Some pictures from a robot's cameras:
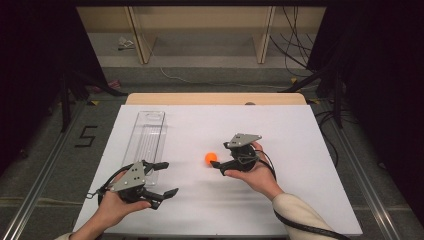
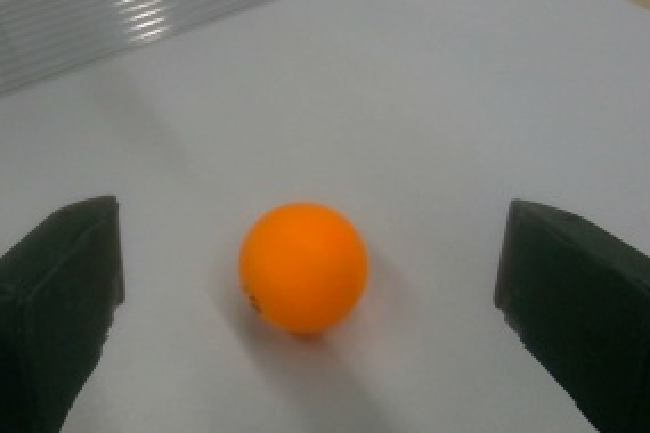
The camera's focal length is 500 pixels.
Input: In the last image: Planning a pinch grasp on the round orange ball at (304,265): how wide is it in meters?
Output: 0.039
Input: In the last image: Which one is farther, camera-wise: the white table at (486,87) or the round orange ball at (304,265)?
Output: white table
